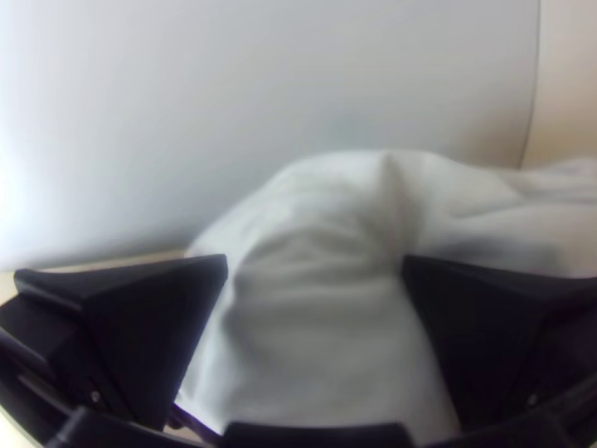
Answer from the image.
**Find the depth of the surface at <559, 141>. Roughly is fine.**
38 cm.

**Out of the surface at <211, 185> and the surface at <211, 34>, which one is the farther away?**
The surface at <211, 185>, I'd say.

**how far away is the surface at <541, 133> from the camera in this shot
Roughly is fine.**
Estimated at 41 cm.

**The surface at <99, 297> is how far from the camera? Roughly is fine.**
The depth is 5 cm.

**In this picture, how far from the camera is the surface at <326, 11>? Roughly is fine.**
Maybe 29 cm.

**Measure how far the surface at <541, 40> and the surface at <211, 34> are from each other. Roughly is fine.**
About 57 cm apart.

